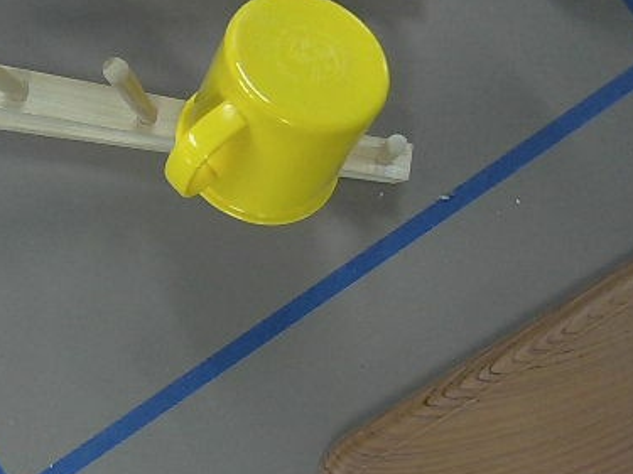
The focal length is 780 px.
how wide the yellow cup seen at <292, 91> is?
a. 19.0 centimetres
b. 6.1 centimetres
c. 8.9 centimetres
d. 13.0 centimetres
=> b. 6.1 centimetres
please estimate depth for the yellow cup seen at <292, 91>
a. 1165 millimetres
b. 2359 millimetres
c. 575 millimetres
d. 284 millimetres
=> d. 284 millimetres
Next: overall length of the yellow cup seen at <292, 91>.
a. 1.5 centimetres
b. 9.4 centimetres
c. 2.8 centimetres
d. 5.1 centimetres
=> b. 9.4 centimetres
